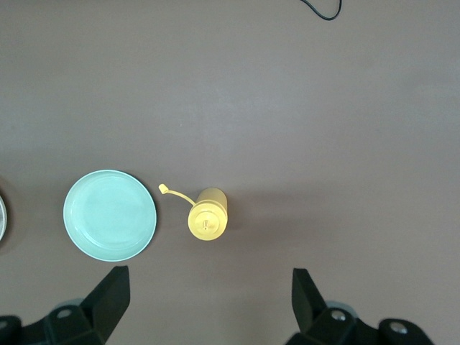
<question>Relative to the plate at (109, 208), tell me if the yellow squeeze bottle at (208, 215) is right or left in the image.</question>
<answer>right</answer>
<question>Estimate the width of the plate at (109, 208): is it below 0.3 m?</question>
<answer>yes</answer>
